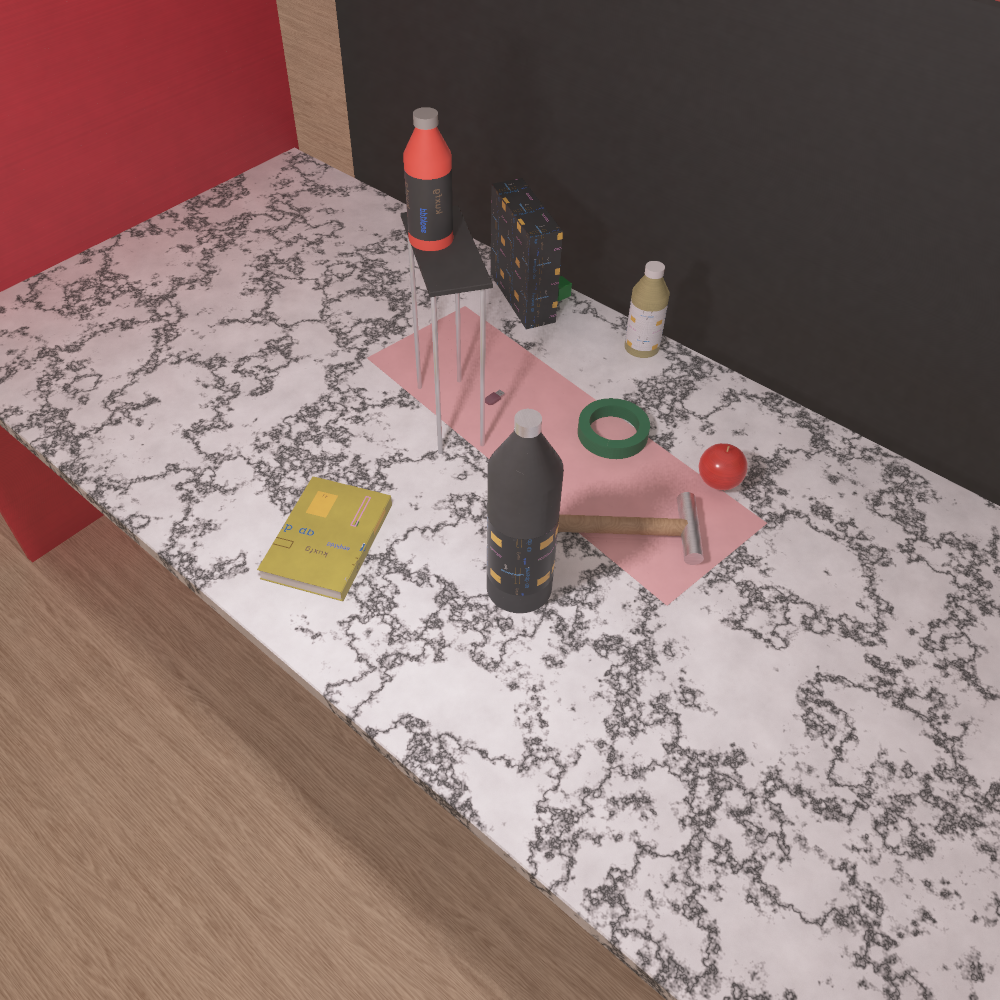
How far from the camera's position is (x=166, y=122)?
1739 mm

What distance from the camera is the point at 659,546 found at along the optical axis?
51.24 inches

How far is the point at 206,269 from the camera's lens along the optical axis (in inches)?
67.32

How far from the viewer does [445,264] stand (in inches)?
47.61

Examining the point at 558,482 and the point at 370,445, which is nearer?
the point at 558,482

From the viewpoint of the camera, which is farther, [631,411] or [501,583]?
[631,411]

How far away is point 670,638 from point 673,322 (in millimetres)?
811

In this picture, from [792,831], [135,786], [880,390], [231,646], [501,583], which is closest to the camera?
[792,831]

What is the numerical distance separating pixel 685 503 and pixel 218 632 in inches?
41.76

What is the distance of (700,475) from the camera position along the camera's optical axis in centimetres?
136.4

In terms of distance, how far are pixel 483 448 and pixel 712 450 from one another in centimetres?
33.9

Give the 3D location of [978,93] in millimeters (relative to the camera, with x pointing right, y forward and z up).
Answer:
(628, 1229, 534)

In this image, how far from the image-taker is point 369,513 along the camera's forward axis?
1305 mm

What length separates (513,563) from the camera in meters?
1.146

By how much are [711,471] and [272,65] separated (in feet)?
4.034

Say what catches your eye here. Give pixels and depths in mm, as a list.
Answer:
- box (525, 252): 1511 mm
- bottle (523, 516): 1077 mm

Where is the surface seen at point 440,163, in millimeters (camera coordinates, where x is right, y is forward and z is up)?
(-73, 1142, 411)

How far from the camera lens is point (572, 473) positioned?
4.560 feet
